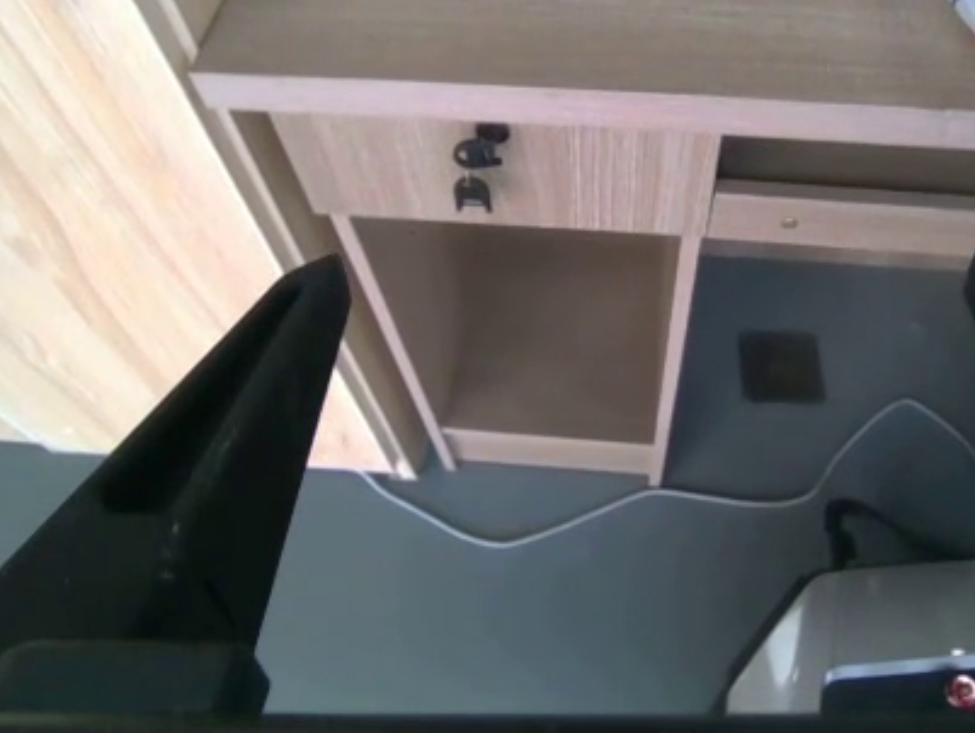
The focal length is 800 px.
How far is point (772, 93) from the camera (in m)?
0.47
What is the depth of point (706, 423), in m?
1.14
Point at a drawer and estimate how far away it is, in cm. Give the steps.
Location: (583, 178)
Edge pixels: (294, 162), (711, 185)
Apparent size = sqrt((711 - 294)**2 + (185 - 162)**2) = 418 px
True size ~ 29.4 cm
Depth = focal length * true size / apparent size = 800 * 29.4 / 418 = 56.3 cm
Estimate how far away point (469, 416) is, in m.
1.02
